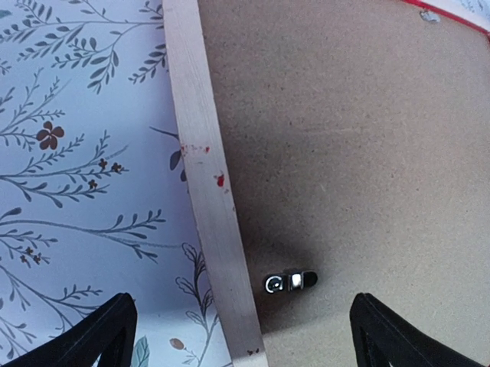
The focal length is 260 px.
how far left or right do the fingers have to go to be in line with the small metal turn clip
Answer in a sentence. The left-right offset of the small metal turn clip with respect to the end effector is 0.020 m to the right.
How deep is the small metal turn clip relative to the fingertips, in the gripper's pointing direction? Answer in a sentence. The approach-axis offset between the TCP and the small metal turn clip is 0.016 m.
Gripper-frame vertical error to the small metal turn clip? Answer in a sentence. To bring the jaws onto the small metal turn clip vertically in the wrist view, the gripper should travel 0.001 m up.
